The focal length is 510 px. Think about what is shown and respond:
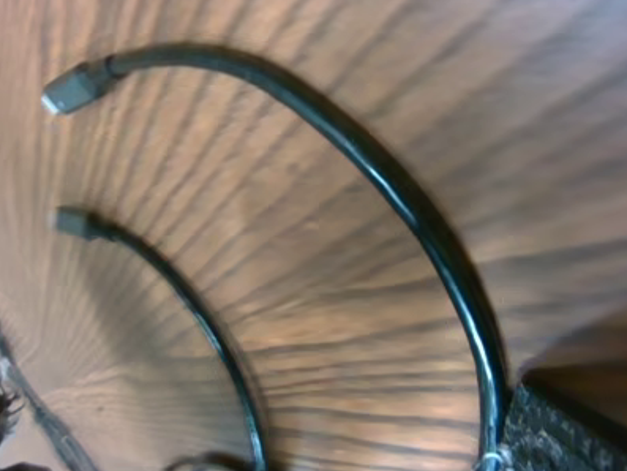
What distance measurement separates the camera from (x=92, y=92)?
0.500 ft

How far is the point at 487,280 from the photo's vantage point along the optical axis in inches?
3.76

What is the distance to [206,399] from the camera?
0.672 feet

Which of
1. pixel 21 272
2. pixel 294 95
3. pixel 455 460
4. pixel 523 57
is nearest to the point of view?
pixel 523 57

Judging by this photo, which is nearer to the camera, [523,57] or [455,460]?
[523,57]

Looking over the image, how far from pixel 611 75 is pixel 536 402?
54mm

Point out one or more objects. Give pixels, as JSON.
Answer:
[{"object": "cables", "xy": [397, 192]}]

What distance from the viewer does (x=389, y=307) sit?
0.377 feet

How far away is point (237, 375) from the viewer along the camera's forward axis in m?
0.175

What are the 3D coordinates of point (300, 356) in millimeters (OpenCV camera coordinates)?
(-4, 34, 146)

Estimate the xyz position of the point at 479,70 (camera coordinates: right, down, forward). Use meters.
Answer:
(0.025, -0.025, 0.079)

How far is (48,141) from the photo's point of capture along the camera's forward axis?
0.635 ft

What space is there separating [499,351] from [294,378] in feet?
0.228

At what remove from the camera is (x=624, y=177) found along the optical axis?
0.074m

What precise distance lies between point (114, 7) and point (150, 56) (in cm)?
1.7

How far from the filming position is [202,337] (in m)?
0.181

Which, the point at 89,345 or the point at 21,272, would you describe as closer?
the point at 89,345

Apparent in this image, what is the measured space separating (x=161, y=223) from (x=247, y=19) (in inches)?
3.21
